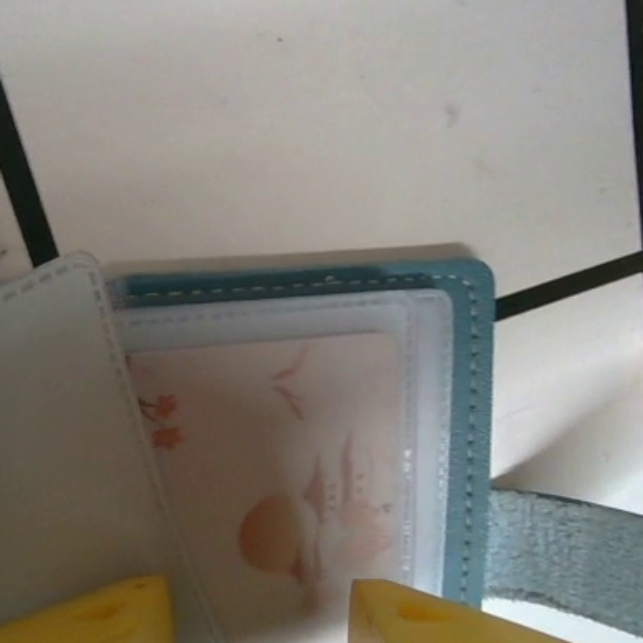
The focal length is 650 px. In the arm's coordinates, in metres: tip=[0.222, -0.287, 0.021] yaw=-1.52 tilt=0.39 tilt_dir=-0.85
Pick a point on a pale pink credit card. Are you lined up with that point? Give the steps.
Pale pink credit card: pixel (284, 465)
Where the gripper would land: (245, 588)
Error right in the image: about 0.006 m
Error up in the image: about 0.019 m
Image right, in the arm's axes = (cos(yaw), sin(yaw)) = (cos(-1.52), sin(-1.52)) = (0.051, -0.999)
Image up, in the arm's axes = (-sin(yaw), cos(yaw)) = (0.999, 0.051)
Move = error right * image right + error up * image up = 0.006 * (0.051, -0.999) + 0.019 * (0.999, 0.051) = (0.019, -0.005) m
New position = tip + move = (0.222, -0.287) + (0.019, -0.005) = (0.241, -0.292) m
Distance to move = sqrt(0.019^2 + (-0.005)^2) = 0.01965 m
Lined up (within 0.02 m)? 0.01965 < 0.02, so yes
